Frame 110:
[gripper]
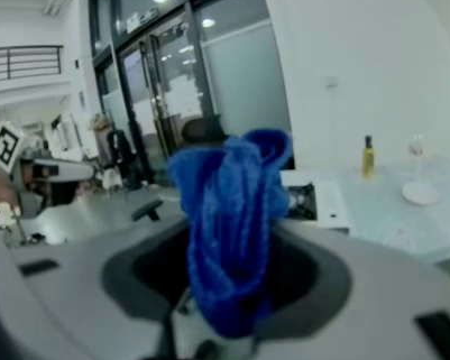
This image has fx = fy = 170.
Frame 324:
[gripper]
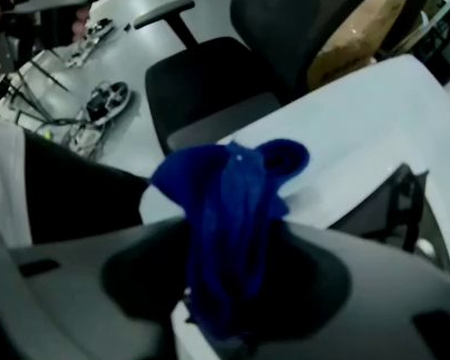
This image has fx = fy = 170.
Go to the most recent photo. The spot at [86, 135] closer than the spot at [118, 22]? yes
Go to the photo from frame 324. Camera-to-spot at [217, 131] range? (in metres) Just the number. 0.30
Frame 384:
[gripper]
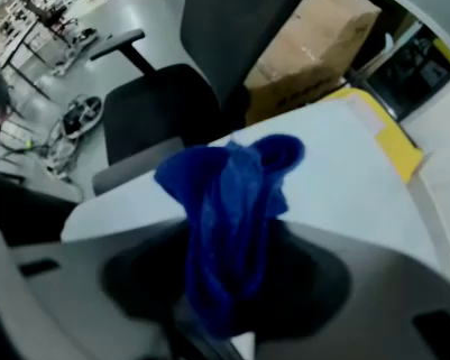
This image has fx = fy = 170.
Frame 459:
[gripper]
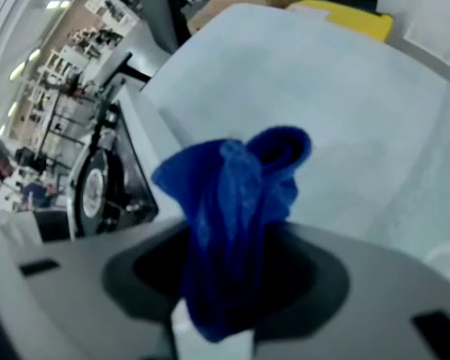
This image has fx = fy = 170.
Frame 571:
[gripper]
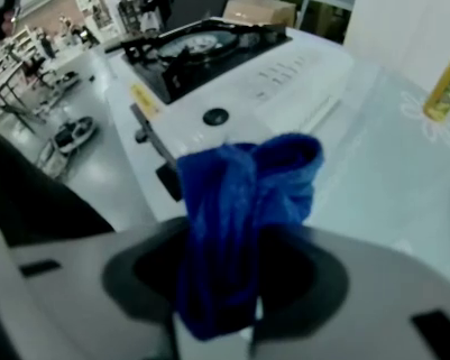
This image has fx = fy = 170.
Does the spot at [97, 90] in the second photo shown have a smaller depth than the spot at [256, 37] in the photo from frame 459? no
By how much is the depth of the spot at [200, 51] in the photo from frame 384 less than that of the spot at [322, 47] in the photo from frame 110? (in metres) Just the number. 0.51
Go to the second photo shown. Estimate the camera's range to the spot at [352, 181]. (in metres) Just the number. 0.12
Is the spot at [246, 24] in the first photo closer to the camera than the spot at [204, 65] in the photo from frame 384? no
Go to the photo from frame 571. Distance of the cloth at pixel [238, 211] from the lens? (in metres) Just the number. 0.09
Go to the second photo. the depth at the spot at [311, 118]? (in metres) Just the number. 0.20
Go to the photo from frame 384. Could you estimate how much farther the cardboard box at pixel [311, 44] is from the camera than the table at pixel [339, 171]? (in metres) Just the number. 0.29
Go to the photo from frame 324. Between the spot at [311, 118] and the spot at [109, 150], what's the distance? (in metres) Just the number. 1.35
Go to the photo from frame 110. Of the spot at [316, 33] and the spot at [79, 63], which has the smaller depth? spot at [316, 33]
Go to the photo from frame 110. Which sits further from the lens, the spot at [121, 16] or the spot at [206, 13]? spot at [121, 16]
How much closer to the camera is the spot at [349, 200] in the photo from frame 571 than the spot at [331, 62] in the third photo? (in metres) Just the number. 0.41
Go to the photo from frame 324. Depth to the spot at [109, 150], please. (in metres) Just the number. 1.12
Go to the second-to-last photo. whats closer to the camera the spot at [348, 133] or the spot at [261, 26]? spot at [348, 133]
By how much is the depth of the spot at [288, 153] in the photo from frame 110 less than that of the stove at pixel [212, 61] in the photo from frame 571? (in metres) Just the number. 0.07
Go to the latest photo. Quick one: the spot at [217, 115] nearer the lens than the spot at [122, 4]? yes
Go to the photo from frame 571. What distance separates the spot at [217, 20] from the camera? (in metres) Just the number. 0.24
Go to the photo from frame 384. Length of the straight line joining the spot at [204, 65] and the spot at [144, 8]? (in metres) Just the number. 2.57
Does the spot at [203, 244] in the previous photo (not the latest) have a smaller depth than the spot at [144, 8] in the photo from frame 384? yes
